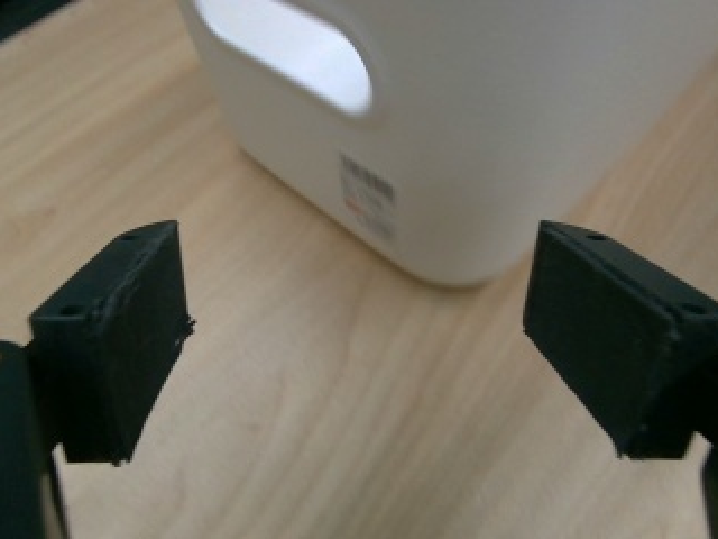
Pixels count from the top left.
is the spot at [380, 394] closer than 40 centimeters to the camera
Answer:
Yes.
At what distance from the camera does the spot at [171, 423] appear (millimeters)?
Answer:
199 millimeters.
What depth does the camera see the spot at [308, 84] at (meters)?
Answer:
0.177 meters.
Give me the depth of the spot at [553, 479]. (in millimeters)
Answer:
183 millimeters.
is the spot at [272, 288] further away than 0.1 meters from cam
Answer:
Yes.
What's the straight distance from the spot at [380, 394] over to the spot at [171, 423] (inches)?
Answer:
3.5 inches.
